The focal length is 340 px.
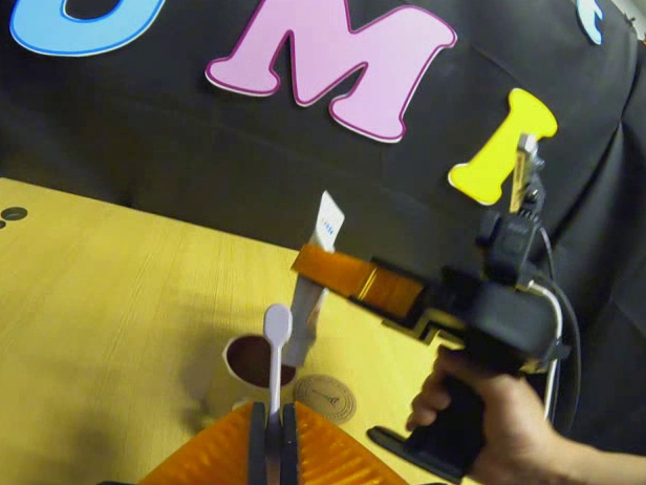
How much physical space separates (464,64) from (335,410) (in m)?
0.680

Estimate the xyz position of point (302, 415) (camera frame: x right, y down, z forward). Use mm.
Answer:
(-6, 79, 120)

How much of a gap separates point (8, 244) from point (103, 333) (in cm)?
26.4

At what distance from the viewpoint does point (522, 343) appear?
0.140 meters

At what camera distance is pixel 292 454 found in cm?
8.7

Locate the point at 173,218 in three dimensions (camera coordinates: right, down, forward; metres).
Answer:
(-0.297, -0.057, 0.624)

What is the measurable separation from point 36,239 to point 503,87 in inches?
36.08

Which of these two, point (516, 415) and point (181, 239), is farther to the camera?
point (181, 239)

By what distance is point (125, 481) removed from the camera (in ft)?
0.615

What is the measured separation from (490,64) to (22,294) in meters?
0.890

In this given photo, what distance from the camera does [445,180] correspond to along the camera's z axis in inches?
25.63

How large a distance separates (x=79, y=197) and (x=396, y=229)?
2.224 feet

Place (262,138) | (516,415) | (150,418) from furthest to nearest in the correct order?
(262,138)
(150,418)
(516,415)

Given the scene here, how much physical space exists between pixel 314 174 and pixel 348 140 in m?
0.096

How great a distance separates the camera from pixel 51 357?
0.261 m

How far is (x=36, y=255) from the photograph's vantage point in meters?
0.374

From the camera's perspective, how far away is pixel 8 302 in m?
0.281

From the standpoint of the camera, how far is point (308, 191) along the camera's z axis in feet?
2.038

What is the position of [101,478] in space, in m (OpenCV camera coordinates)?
(-0.189, 0.239, 0.177)

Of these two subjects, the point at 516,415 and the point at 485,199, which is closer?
the point at 516,415

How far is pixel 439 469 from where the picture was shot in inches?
6.26

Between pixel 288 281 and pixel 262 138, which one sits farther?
pixel 288 281

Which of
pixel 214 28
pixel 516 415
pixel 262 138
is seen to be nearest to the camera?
pixel 516 415
